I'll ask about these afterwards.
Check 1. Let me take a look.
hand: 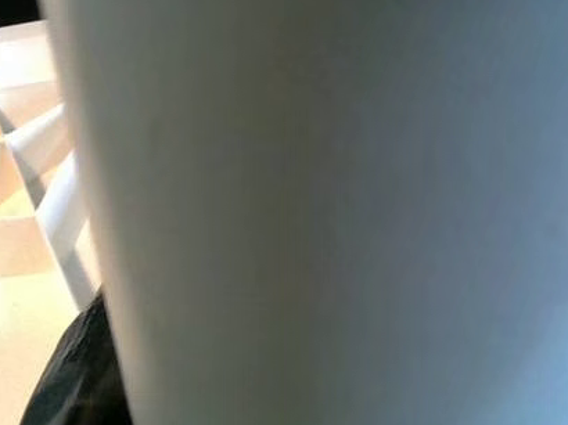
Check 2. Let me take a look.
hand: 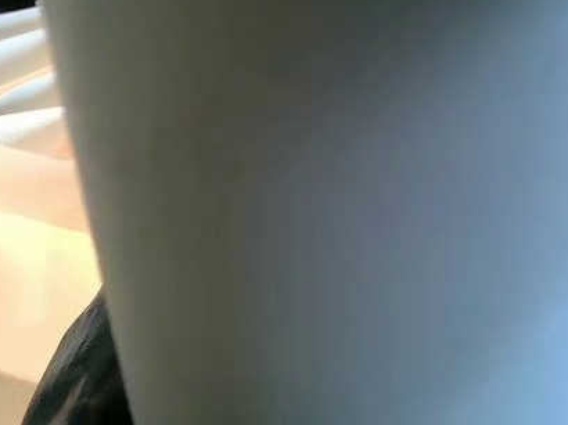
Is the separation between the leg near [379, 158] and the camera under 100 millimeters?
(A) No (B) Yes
B
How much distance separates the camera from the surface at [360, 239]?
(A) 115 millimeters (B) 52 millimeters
B
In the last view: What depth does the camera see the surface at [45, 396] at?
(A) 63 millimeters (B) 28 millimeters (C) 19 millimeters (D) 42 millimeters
A
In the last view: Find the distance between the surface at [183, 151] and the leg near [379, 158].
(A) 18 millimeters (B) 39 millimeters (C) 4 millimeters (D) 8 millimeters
A
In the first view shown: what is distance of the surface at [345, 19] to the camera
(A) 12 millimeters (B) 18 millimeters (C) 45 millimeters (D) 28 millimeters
C
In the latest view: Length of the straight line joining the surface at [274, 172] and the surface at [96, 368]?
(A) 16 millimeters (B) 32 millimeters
B
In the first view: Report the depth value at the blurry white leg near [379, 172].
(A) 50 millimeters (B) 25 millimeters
A
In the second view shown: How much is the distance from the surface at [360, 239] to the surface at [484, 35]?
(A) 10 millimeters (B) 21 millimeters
B
